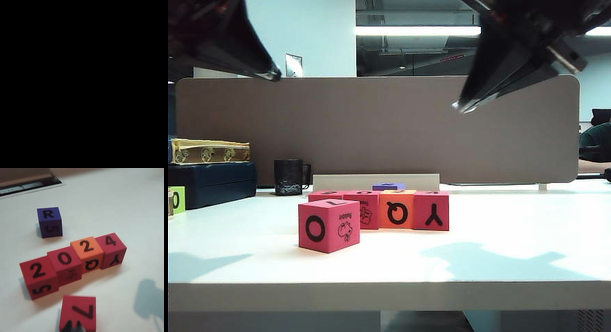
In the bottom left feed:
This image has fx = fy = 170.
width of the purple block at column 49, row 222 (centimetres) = 5.0
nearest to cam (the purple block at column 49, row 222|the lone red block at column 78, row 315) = lone red block
